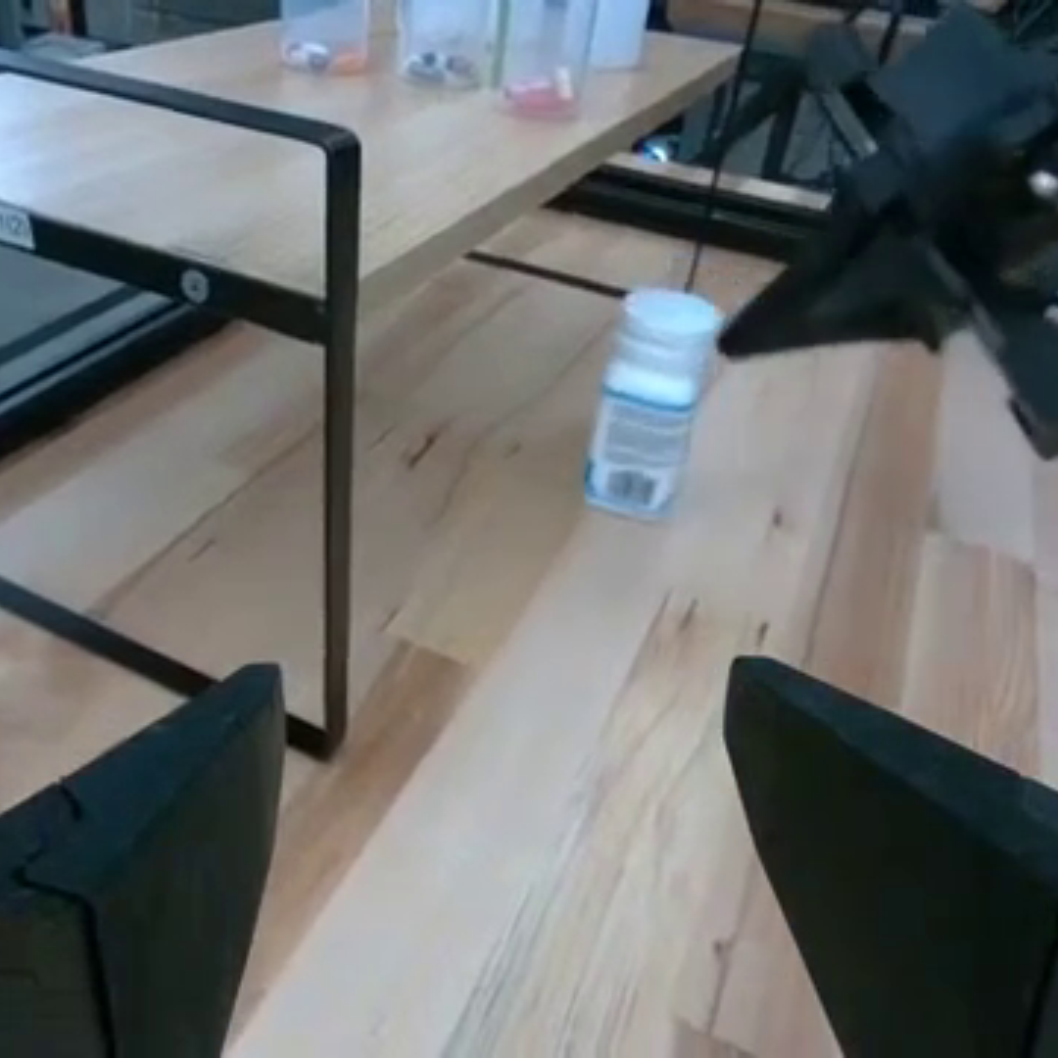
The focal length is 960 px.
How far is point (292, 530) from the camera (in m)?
0.381
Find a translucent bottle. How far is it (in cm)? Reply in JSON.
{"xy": [556, 89], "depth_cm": 33.9}
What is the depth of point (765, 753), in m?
0.095
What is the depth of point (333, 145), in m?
0.185
